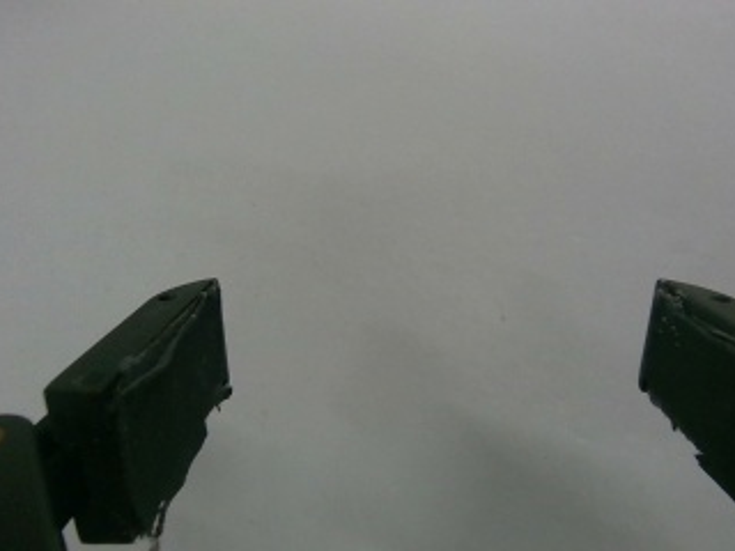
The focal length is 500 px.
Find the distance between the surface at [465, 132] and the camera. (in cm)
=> 19.0 cm
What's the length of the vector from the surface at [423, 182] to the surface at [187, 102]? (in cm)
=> 10.0 cm
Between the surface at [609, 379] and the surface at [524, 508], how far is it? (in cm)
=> 4.5 cm
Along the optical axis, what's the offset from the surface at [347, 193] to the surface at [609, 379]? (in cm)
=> -3.6 cm
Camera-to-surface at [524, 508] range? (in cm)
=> 12.2 cm
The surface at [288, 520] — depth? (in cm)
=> 12.1 cm
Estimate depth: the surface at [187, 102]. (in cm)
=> 19.9 cm
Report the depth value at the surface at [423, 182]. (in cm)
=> 17.7 cm
